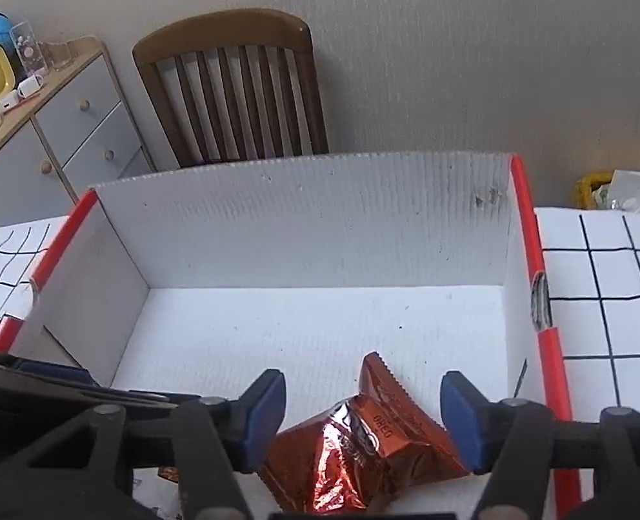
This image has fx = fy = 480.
How far does the surface at [137, 262] lie from the point of view of this shot, in cm? Answer in JSON.
Answer:
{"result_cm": 34.9}
The surface at [570, 162] — depth, in cm? Answer in JSON.
Answer:
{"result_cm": 103.0}
Does the surface at [16, 242] sit beyond the 90 centimeters mark from the camera? Answer in JSON.
Answer:
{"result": false}
I'd like the distance from the camera to the surface at [466, 68]. Answer in cm. Answer in JSON.
Answer:
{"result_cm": 91.8}
For the surface at [428, 120] and the surface at [541, 60], how much farther from the camera is the first, in cm? Answer in JSON.
Answer:
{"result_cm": 15.3}
How distant is the surface at [466, 68] from the surface at [137, 262], in cm? Answer in JSON.
Answer:
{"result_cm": 82.6}
